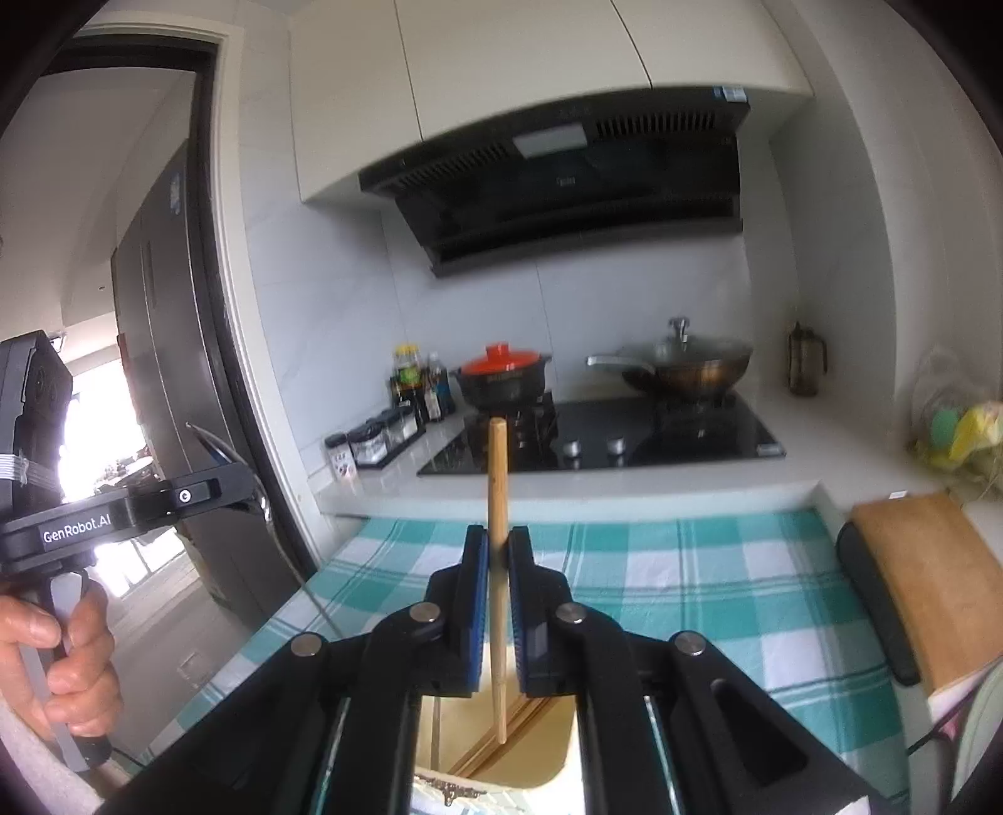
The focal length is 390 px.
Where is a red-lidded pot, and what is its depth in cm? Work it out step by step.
Position in the image: (503, 377)
Edge pixels: (458, 382), (544, 367)
Size in the image = √((544 - 458)² + (382 - 367)²) = 87 px
Real size ≈ 20.2 cm
Distance = focal length · real size / size in the image = 390 · 20.2 / 87 = 90.6 cm
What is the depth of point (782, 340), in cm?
85.4
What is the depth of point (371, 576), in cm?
60.3
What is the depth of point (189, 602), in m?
1.677
